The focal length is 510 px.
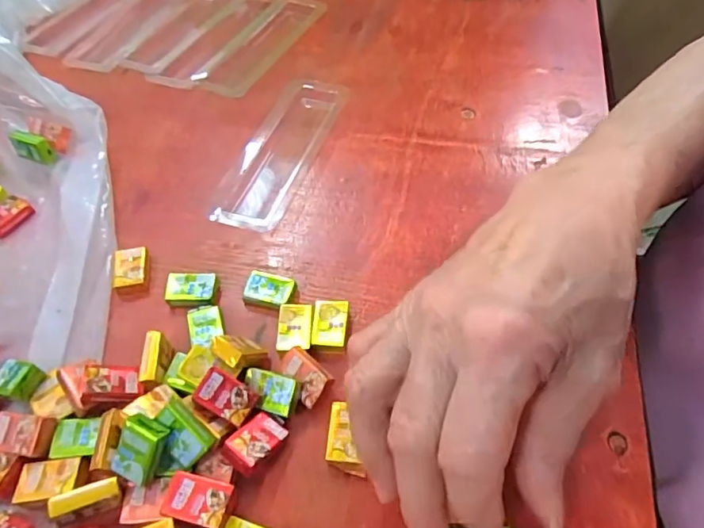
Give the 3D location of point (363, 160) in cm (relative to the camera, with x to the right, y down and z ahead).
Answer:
(0.8, -6.8, 33.2)

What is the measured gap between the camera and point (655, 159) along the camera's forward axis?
0.20 m

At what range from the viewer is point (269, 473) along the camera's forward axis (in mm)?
217

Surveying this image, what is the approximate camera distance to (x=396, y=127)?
34.7cm

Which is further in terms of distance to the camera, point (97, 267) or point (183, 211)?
point (183, 211)

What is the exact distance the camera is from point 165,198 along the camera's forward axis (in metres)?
0.32

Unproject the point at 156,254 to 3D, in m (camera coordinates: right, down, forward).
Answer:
(-0.112, -0.005, 0.291)

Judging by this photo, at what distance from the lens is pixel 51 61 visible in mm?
395

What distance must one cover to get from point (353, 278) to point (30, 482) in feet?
0.56

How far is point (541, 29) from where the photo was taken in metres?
0.42

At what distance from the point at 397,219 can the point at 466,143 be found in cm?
8.1

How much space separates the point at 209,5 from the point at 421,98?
8.42 inches

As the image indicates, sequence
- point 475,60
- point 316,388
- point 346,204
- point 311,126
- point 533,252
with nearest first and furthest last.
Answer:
1. point 533,252
2. point 316,388
3. point 346,204
4. point 311,126
5. point 475,60

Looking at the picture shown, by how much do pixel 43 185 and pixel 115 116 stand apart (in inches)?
2.96

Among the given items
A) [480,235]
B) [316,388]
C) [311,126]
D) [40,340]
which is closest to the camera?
[480,235]

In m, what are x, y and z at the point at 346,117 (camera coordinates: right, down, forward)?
(-0.004, -0.102, 0.352)

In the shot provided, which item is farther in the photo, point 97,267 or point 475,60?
point 475,60

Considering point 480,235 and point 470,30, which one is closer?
point 480,235

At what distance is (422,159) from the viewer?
325 millimetres

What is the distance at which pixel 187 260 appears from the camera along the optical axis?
0.29m

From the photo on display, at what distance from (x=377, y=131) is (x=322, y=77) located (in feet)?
0.22

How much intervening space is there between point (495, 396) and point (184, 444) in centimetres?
12.8

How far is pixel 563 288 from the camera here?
6.44 inches
